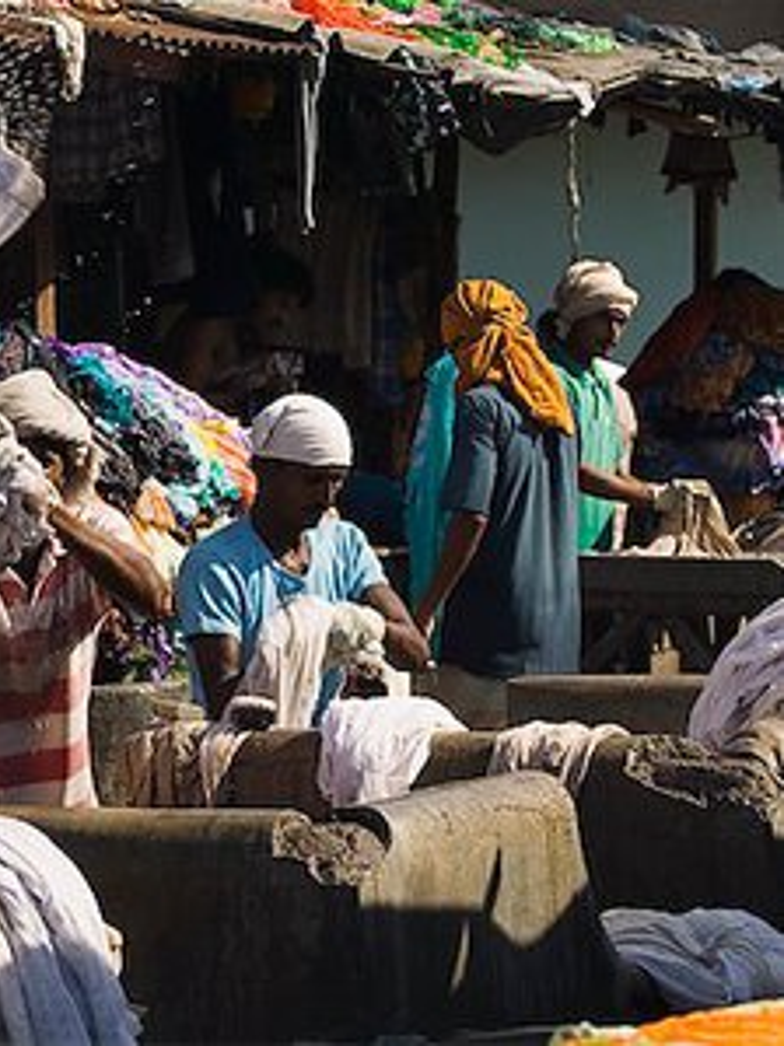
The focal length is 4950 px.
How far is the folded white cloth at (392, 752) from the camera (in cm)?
1044.5
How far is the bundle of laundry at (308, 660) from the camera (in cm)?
1075.6
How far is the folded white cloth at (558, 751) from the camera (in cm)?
1037.7
